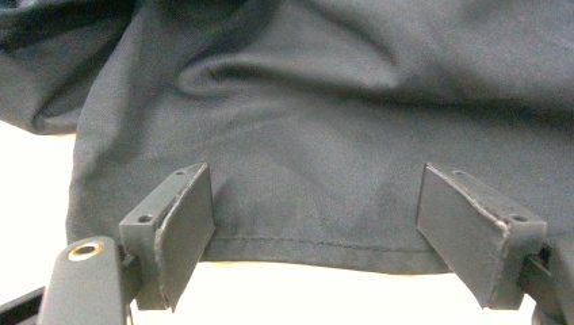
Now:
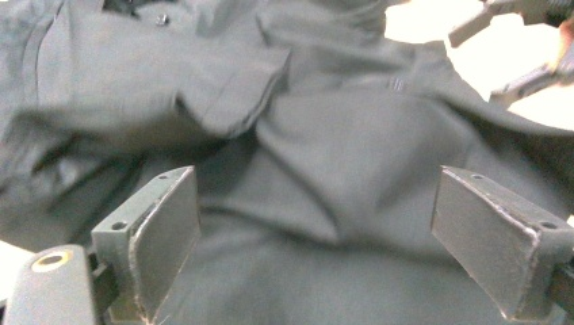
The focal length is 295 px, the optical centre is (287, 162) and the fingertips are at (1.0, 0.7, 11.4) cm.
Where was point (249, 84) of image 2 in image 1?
out of view
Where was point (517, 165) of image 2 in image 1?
out of view
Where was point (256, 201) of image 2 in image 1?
[281, 53]
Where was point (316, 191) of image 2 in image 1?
[363, 30]
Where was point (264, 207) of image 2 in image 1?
[292, 59]
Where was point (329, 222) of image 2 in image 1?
[383, 65]
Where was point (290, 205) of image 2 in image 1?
[326, 52]
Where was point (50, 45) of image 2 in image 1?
out of view
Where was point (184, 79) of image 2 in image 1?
out of view
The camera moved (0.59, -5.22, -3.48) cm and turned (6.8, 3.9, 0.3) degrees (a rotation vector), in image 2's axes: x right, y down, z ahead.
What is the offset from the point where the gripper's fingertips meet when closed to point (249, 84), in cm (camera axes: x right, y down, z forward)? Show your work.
In image 1: out of view, so can't triangulate
Depth ≈ 19.5 cm
Right of the camera = (x - centre x) × depth / focal length = (249 - 287) × 19.5 / 295 = -2.5 cm
Down from the camera = (y - centre y) × depth / focal length = (84 - 162) × 19.5 / 295 = -5.2 cm
From the fingertips = (right, down, depth) - fingertips = (-2.5, -5.2, 19.5) - (1.0, 0.7, 11.4) = (-3.5, -5.9, 8.1) cm
Between the fingers? no
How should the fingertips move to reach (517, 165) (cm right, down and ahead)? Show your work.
In image 1: out of view, so can't triangulate
Depth ≈ 18.1 cm
Right of the camera ≈ 14.3 cm
Down from the camera ≈ 0.2 cm
From the fingertips = (right, down, depth) - fingertips = (14.3, 0.2, 18.1) - (1.0, 0.7, 11.4) = (13.3, -0.5, 6.7) cm
Between the fingers? no
